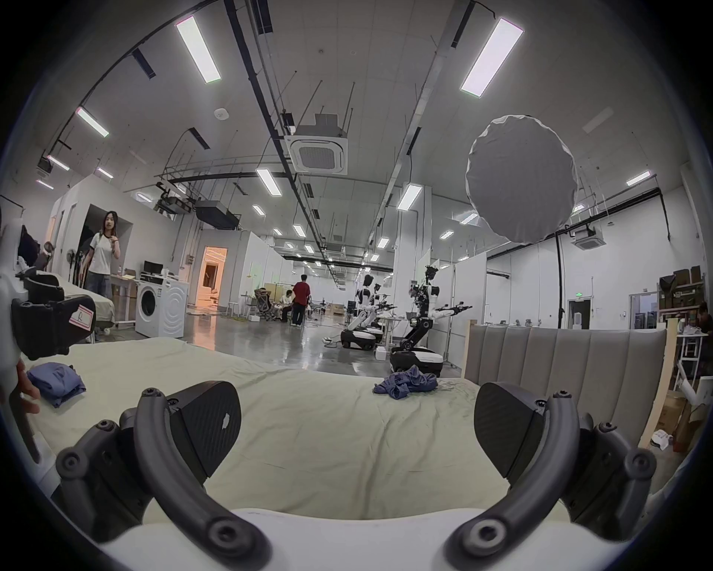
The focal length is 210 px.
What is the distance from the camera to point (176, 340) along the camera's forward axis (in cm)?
99.3

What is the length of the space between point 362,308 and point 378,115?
4.67 meters

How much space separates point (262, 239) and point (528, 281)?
11.48m

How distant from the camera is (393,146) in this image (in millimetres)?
5127

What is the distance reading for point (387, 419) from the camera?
62.6 centimetres

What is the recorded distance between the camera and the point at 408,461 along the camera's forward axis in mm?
392

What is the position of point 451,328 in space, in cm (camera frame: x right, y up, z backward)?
(171.3, -77.1, -350.3)

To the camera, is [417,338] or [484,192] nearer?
[484,192]

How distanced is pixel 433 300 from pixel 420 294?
254mm

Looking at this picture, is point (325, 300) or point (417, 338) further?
point (325, 300)

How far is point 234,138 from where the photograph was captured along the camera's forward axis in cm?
467.2

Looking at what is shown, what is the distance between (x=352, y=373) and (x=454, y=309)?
1598 millimetres

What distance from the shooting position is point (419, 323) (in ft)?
9.14

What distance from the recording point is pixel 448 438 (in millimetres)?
488

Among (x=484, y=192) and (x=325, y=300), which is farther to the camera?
(x=325, y=300)

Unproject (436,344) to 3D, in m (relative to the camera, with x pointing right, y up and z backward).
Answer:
(1.639, -1.190, -4.000)

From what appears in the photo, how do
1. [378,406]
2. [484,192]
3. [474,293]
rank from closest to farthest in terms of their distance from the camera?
[378,406]
[484,192]
[474,293]

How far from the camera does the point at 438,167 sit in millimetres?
5683

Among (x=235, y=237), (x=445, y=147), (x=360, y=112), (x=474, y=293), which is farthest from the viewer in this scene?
(x=235, y=237)

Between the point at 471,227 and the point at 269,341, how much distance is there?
903.5cm

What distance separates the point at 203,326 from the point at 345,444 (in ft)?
15.98

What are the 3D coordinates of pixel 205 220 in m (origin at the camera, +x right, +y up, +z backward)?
(-5.606, 2.416, -6.310)

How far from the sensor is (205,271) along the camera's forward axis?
7064 mm
